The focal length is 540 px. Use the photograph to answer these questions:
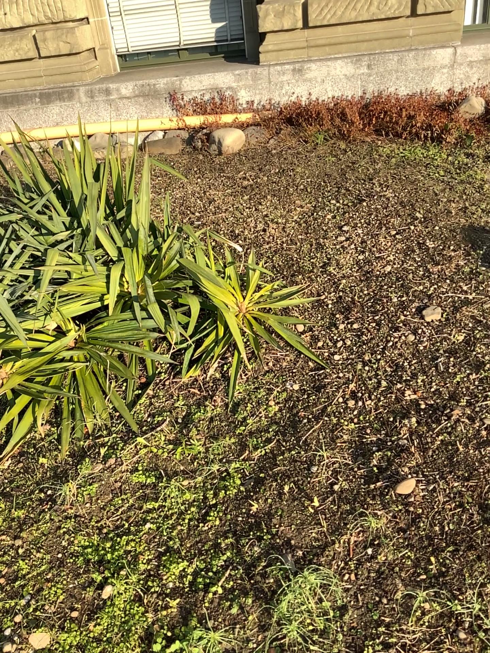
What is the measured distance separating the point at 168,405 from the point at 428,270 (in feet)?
4.86

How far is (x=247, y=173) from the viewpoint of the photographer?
14.0 ft

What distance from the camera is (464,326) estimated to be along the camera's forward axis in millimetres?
2217

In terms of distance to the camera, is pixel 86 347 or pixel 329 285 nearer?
pixel 86 347

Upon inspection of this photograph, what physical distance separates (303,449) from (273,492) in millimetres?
195

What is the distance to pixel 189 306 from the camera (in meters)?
2.22

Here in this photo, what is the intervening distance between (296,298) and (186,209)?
1.61 metres

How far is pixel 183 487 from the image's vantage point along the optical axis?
67.0 inches

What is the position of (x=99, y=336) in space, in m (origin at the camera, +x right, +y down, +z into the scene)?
(-0.57, 0.07, 2.12)

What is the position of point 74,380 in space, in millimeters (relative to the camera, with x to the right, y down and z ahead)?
(-668, 239, 2123)

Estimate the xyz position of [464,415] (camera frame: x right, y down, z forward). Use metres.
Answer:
(0.72, 0.31, 1.76)

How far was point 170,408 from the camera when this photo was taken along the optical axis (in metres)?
2.01

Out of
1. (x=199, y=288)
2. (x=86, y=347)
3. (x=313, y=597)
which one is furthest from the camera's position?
(x=199, y=288)

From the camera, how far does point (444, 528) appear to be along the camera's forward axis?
1.44 m

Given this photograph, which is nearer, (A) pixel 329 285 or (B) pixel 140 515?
(B) pixel 140 515

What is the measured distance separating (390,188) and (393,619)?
2.99m

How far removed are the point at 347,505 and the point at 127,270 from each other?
127 cm

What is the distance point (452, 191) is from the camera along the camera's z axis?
365cm

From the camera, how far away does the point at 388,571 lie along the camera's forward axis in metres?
1.39

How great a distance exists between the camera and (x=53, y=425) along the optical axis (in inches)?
78.4

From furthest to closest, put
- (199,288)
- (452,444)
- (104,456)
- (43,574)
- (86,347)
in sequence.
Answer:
(199,288), (86,347), (104,456), (452,444), (43,574)

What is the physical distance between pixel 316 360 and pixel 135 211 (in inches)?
38.5
